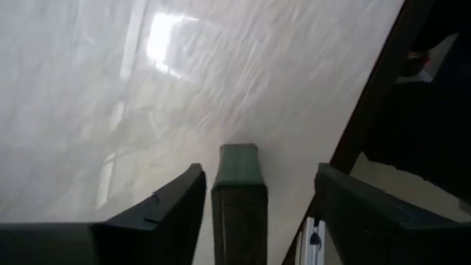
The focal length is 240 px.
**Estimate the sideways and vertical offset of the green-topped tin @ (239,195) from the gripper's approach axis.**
left 0.9 centimeters and down 2.2 centimeters

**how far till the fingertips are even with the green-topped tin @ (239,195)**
about 1.8 centimeters

